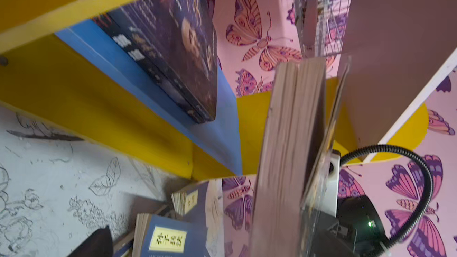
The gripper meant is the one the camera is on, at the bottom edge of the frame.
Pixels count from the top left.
1. what correction lines the end effector up with the top dark book near 161,28? horizontal and vertical
(in inches) Answer in JSON. Count right and down as positive.
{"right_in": -1.7, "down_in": -2.2}
2. Robot, how far forward along the gripper's pointing direction is the top dark book near 161,28 from your fingertips in inches? Answer in JSON.
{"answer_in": 6.2}
